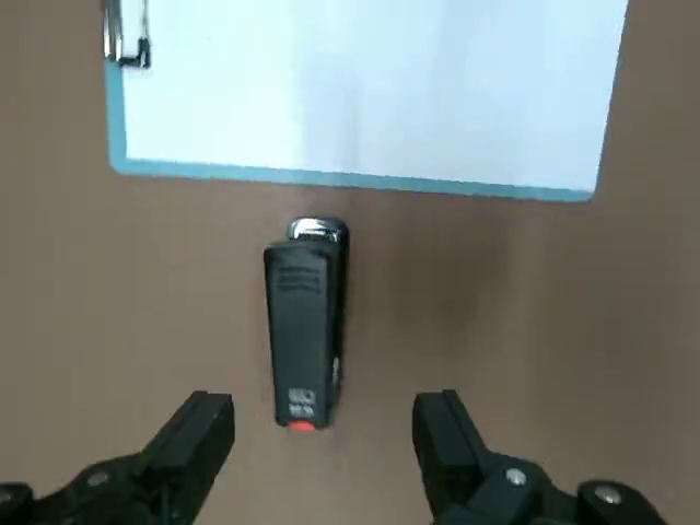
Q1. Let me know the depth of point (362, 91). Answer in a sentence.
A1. Along the camera's viewing axis, point (362, 91) is 0.257 m out.

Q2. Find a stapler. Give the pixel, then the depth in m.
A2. (305, 325), 0.214 m

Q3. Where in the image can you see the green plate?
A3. I'd need a view that shows the green plate, and this one doesn't.

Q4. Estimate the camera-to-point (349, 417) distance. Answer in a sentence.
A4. Point (349, 417) lies at roughly 0.301 m from the camera.

